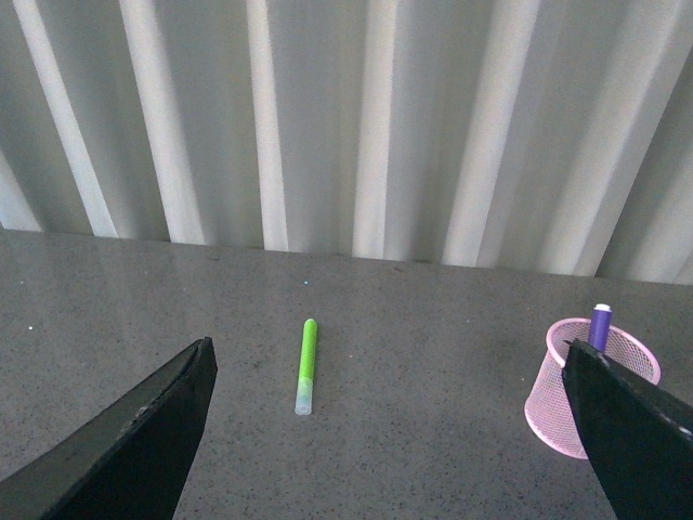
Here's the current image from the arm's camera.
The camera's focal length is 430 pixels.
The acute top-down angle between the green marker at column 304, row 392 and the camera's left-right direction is 90 degrees.
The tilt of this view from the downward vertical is 60 degrees.
